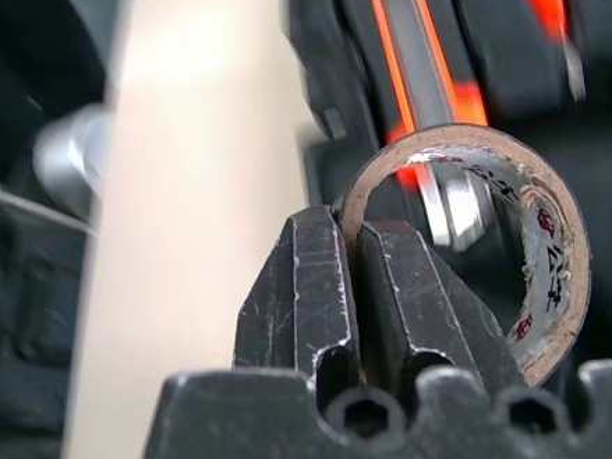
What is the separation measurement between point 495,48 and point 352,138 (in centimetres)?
4.9

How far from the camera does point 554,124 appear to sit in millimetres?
150

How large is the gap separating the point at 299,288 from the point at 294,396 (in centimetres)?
2.1

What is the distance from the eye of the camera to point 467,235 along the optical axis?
0.14 metres

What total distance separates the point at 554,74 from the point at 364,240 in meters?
0.10

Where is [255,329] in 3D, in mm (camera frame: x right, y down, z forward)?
(-6, 12, 67)

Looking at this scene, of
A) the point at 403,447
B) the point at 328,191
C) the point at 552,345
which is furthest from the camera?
the point at 328,191

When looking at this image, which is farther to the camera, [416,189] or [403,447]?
[416,189]

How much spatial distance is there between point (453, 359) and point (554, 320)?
42 mm

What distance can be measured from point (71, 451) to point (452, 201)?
142mm

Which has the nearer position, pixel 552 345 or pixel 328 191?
pixel 552 345

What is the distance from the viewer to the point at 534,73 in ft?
0.49

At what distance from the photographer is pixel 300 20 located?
0.17m

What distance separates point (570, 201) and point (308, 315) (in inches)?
2.07

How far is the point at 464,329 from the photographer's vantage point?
64mm

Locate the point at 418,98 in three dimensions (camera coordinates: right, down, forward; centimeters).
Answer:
(3.2, -3.8, 15.6)

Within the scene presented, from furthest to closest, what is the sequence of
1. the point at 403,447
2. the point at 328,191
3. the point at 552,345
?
the point at 328,191, the point at 552,345, the point at 403,447

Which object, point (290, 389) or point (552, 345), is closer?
point (290, 389)

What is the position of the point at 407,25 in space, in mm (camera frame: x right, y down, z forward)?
(31, -63, 165)

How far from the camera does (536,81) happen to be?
0.490ft

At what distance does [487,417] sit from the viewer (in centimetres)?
4.9

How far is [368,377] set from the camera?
0.229ft

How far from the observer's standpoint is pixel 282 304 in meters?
0.07
